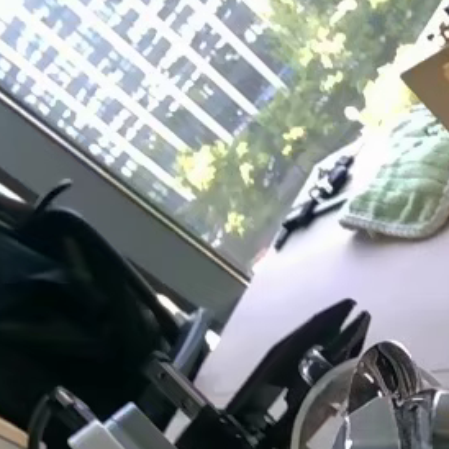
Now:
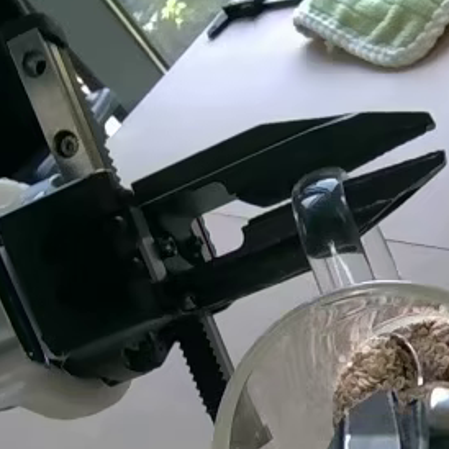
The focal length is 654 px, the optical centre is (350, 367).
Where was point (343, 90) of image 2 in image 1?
[387, 264]
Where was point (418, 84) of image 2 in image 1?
[443, 246]
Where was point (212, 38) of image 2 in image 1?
[278, 249]
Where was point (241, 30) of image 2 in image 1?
[299, 237]
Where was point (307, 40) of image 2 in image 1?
[352, 232]
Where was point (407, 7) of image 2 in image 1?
[422, 191]
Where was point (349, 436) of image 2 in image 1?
on the gripper
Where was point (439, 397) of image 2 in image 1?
on the gripper
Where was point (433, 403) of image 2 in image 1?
on the gripper
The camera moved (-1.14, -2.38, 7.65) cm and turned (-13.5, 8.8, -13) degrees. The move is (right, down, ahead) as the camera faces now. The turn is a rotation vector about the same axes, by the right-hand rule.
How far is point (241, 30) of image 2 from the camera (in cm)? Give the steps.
Same point in image 1: (299, 237)
Lens distortion: too large to triangulate
Depth by eye: about 64.1 cm
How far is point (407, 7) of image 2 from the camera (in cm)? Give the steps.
Same point in image 1: (422, 191)
Lens distortion: too large to triangulate
Depth by eye: about 43.7 cm
